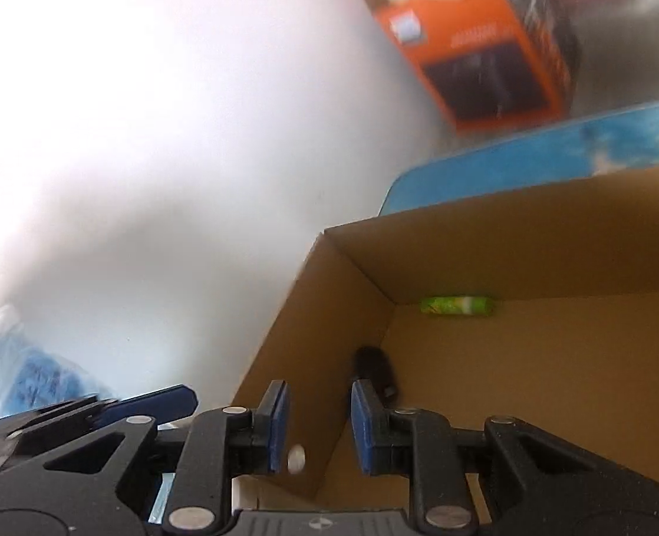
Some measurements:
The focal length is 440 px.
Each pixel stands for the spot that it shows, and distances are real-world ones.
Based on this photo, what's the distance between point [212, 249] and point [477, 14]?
92.2 cm

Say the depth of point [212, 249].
93.0 cm

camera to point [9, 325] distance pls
47.4 cm

